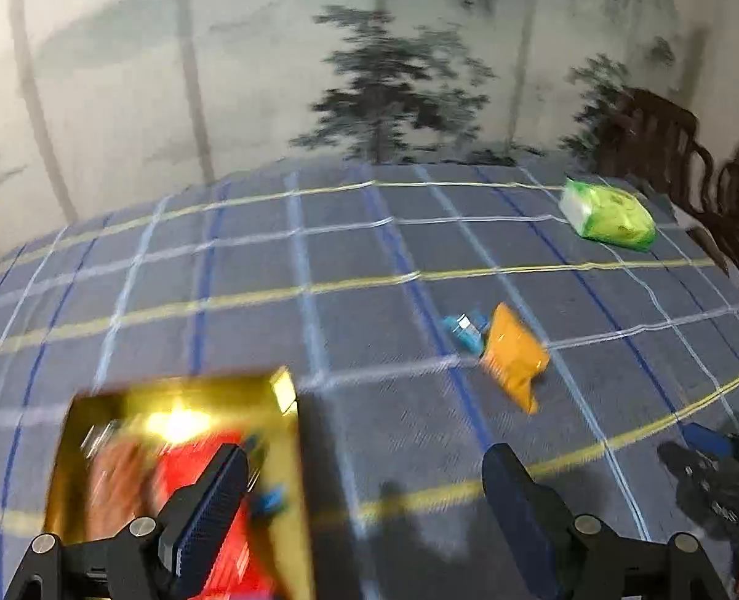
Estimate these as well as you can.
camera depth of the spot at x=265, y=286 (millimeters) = 372
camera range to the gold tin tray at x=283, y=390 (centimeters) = 23
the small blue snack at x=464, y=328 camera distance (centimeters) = 31
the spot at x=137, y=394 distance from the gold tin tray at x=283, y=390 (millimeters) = 110
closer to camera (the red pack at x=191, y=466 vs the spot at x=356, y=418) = red pack at x=191, y=466
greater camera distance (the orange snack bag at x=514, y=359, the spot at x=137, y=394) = orange snack bag at x=514, y=359
